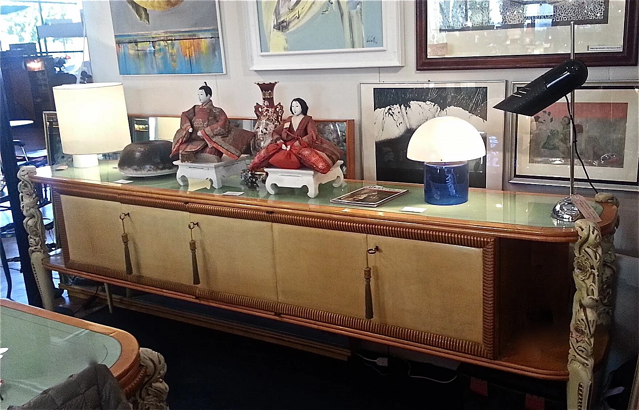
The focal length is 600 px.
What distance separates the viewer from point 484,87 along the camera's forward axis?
233cm

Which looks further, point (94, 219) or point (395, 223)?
point (94, 219)

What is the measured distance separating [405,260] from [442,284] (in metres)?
0.15

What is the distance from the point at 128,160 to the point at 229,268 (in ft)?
2.59

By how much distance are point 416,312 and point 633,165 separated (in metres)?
0.93

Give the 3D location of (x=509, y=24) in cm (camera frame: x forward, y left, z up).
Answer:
(224, -70, 67)

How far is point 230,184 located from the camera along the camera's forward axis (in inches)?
105

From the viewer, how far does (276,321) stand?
304 cm

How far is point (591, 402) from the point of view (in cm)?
204

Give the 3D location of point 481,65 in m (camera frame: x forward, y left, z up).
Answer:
(2.32, -0.62, 0.54)

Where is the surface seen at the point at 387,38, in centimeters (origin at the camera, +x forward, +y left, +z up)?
(249, -28, 69)

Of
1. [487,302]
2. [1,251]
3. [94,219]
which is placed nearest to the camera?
[487,302]

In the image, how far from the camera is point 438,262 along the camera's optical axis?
2.01 meters

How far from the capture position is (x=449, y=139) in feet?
6.92

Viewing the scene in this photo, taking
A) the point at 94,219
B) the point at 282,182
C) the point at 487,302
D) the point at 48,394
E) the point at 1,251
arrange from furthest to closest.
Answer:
the point at 1,251 → the point at 94,219 → the point at 282,182 → the point at 487,302 → the point at 48,394

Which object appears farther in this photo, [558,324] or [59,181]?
[59,181]

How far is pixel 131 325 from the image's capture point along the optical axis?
3312 millimetres

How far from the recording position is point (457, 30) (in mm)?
2344

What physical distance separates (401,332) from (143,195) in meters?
1.28

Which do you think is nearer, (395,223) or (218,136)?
(395,223)

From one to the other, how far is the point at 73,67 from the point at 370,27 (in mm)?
1913

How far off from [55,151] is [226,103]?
123 cm

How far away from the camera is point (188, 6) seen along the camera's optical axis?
2.99 m
